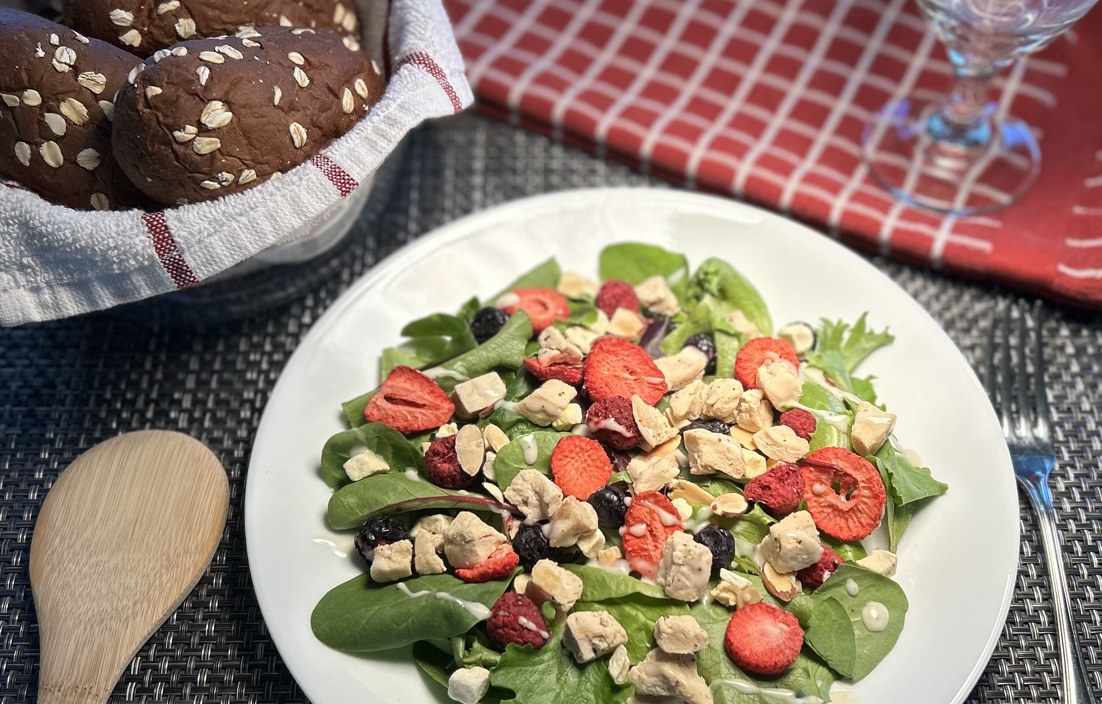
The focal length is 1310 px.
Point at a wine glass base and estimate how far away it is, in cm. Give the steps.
Location: (949, 161)
Edges: (863, 148), (1035, 177)
Span in pixels = sqrt((1035 - 863)**2 + (177 - 148)**2) = 174 px
True span ~ 7.7 cm
Depth = focal length * true span / span in pixels = 1310 * 7.7 / 174 = 58.0 cm
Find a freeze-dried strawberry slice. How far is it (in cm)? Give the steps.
Location: (852, 497)
Edges: (819, 450), (867, 536)
Span in pixels = sqrt((867 - 819)**2 + (536 - 450)**2) = 98 px
True span ~ 3.2 cm
Depth = focal length * true span / span in pixels = 1310 * 3.2 / 98 = 42.8 cm
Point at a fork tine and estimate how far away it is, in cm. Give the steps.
Location: (1040, 373)
Edges: (1037, 301), (1044, 438)
Span in pixels = sqrt((1044 - 1037)**2 + (438 - 301)**2) = 137 px
True span ~ 5.1 cm
Depth = focal length * true span / span in pixels = 1310 * 5.1 / 137 = 48.8 cm
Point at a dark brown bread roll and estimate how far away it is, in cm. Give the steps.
Location: (239, 110)
Edges: (116, 150), (376, 64)
Span in pixels = sqrt((376 - 116)**2 + (150 - 64)**2) = 274 px
True span ~ 9.1 cm
Depth = focal length * true span / span in pixels = 1310 * 9.1 / 274 = 43.5 cm
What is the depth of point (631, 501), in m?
0.414
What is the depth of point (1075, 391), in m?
0.507
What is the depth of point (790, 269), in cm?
49.9
